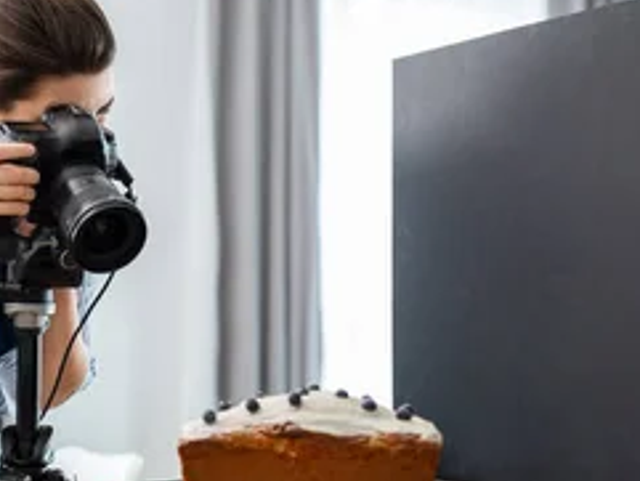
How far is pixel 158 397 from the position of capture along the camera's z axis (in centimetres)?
382

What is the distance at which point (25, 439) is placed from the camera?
1.18 meters

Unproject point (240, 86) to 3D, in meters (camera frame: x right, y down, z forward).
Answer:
(-0.22, -0.43, 3.90)

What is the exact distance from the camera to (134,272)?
12.5 feet

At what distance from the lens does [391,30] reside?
171 inches

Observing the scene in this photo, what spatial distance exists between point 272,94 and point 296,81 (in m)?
0.09

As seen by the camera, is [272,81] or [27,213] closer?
[27,213]

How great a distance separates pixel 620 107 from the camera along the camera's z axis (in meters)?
1.25

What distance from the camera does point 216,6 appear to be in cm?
388

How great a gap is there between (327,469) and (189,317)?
9.24 feet

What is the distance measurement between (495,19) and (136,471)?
2.15 m

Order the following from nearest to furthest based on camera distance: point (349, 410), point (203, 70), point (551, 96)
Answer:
point (349, 410) → point (551, 96) → point (203, 70)

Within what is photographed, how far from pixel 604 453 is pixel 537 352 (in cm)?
12

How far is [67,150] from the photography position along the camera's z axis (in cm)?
118

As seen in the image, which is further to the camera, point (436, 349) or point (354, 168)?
point (354, 168)

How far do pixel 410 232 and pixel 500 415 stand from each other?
0.75 ft

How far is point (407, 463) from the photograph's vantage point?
106 centimetres

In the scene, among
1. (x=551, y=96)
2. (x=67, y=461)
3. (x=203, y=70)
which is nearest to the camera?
(x=551, y=96)

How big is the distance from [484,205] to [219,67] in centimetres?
261

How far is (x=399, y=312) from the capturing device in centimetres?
147

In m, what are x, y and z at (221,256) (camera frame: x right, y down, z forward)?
(-0.27, 0.04, 3.85)

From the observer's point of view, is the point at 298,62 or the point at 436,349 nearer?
the point at 436,349

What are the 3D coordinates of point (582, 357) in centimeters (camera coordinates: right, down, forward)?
(23, 11, 127)
